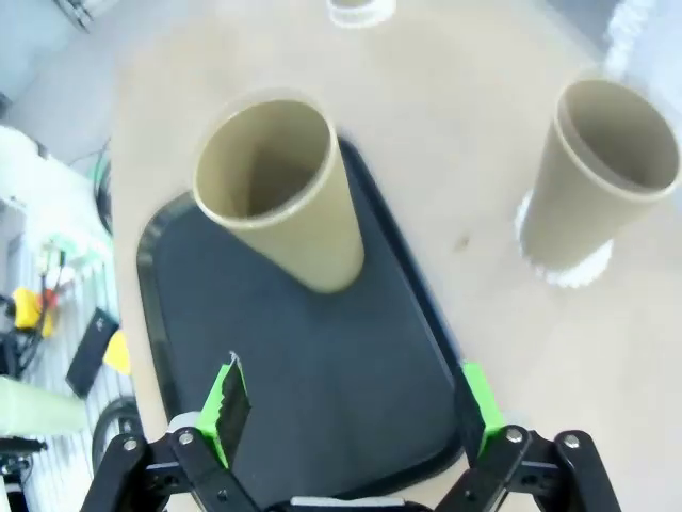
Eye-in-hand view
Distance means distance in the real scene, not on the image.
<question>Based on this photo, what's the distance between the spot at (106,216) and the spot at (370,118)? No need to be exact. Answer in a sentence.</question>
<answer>It comes to 49 centimeters.</answer>
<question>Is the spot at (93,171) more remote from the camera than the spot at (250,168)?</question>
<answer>yes</answer>
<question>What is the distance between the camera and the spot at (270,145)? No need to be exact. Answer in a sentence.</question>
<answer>I'd say 24 centimeters.</answer>
